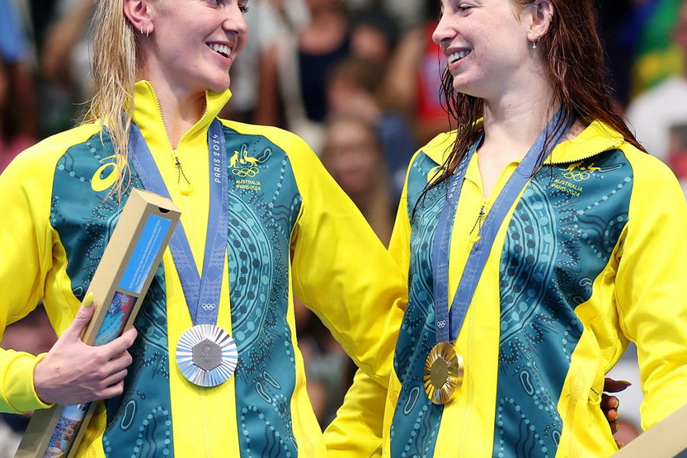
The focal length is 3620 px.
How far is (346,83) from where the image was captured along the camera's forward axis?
1799 cm

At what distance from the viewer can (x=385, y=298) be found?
7697 millimetres

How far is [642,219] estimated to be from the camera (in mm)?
7108

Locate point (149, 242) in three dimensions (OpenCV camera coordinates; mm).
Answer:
(-358, 24, 6701)

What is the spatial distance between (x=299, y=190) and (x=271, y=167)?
0.29 feet

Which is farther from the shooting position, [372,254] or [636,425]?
[636,425]

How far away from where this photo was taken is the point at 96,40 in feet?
24.6

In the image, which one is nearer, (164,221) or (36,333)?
(164,221)

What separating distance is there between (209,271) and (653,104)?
10.6 meters

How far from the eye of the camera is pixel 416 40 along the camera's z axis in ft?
63.2

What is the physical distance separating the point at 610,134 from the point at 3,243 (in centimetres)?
125

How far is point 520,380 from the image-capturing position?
276 inches

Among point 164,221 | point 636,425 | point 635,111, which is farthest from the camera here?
point 635,111

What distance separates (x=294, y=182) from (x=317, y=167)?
0.55 ft

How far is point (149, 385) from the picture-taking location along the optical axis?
6.91 metres

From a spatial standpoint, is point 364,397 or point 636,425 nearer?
point 364,397

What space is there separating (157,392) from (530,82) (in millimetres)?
1091

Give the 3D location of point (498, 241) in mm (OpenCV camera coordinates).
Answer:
(305, 24, 7131)

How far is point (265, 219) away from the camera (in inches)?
285

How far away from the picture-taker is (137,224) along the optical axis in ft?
21.8

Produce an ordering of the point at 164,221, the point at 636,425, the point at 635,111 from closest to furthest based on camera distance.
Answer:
the point at 164,221
the point at 636,425
the point at 635,111

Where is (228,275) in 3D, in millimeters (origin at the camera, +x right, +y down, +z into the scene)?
(-225, 90, 7052)

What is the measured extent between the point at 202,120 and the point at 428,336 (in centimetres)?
63
